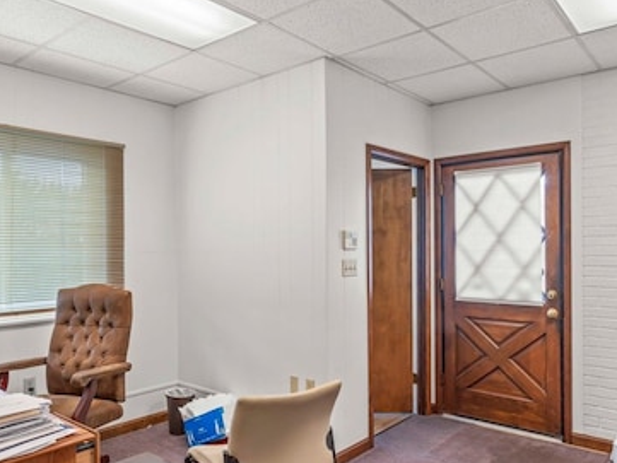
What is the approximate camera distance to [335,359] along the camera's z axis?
3328 mm

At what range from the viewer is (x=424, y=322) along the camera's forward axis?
424cm

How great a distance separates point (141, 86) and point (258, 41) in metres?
1.28

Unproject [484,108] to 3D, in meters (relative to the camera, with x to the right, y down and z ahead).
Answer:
(1.40, -0.96, 4.00)

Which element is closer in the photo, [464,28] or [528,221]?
[464,28]

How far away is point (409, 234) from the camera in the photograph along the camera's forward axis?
4.32m

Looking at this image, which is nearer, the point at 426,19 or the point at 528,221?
the point at 426,19

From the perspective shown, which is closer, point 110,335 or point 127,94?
point 110,335

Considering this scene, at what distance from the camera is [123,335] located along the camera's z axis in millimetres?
3068

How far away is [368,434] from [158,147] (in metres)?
2.84

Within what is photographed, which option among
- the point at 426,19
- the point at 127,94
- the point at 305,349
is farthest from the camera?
the point at 127,94

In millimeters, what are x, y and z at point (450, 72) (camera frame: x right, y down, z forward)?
(995, -1100, 3554)

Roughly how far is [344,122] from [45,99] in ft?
6.87

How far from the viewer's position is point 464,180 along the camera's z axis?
416 centimetres

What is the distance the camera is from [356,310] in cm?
353

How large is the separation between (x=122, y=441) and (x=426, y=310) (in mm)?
2570

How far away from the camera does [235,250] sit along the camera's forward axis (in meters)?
3.88

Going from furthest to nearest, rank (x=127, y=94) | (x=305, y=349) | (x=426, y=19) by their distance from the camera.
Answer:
(x=127, y=94) → (x=305, y=349) → (x=426, y=19)

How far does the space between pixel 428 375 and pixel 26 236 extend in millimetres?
3247

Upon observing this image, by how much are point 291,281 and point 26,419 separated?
2.01 m

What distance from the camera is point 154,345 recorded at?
13.7ft

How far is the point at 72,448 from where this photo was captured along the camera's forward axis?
63.1 inches

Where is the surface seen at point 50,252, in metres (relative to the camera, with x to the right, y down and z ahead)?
(-1.83, 0.16, 3.72)
